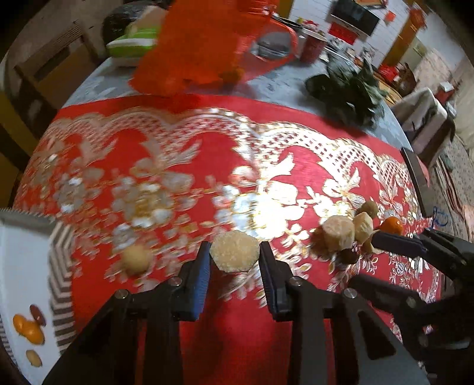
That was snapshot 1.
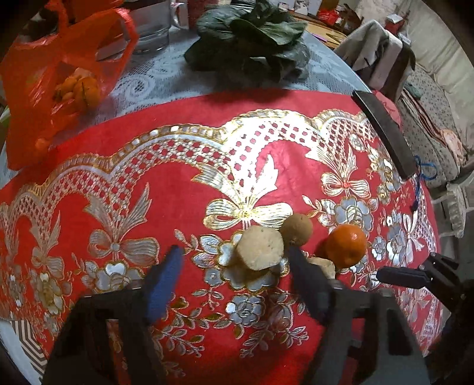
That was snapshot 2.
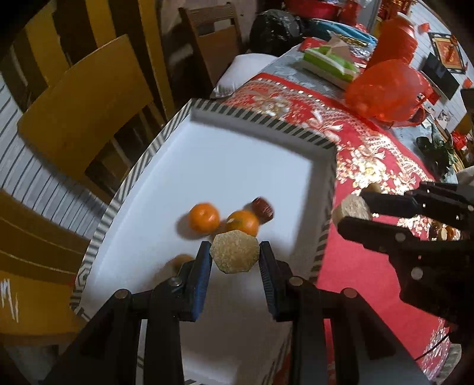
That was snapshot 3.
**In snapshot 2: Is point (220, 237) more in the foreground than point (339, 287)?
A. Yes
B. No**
B.

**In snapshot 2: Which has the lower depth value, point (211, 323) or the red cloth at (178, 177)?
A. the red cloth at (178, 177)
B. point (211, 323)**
B.

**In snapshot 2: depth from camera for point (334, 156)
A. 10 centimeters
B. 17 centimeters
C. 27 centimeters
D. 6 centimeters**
B.

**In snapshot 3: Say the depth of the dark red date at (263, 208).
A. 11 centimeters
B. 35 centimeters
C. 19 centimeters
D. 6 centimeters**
C.

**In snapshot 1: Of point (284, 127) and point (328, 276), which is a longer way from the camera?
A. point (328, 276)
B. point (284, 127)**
B.

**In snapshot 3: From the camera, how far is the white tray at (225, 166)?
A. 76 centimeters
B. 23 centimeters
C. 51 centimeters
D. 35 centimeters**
B.

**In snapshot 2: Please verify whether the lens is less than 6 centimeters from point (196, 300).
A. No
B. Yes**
A.

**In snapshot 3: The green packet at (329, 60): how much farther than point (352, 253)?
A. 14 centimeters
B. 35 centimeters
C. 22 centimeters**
A.

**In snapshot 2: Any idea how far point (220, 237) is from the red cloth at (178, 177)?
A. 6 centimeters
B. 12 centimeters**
A.

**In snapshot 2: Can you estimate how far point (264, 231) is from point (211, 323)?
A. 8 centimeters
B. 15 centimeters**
A.

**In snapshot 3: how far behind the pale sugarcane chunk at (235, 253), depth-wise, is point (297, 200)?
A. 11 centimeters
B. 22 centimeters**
A.

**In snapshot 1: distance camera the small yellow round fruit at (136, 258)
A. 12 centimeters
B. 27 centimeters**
A.

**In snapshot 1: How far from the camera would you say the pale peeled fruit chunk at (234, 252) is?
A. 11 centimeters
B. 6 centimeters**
A.

